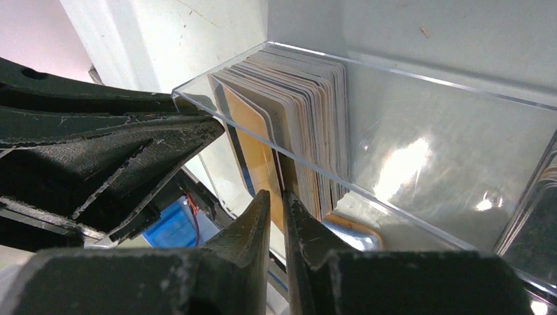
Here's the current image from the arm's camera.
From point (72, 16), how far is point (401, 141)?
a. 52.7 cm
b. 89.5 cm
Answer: a. 52.7 cm
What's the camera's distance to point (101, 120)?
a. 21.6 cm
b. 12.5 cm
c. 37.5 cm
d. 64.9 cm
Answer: b. 12.5 cm
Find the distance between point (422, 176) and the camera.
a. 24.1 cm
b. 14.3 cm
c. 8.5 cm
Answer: b. 14.3 cm
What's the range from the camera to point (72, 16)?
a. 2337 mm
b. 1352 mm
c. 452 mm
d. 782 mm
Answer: c. 452 mm
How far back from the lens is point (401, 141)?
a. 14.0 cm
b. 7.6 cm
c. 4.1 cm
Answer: a. 14.0 cm
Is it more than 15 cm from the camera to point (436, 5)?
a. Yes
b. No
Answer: b. No
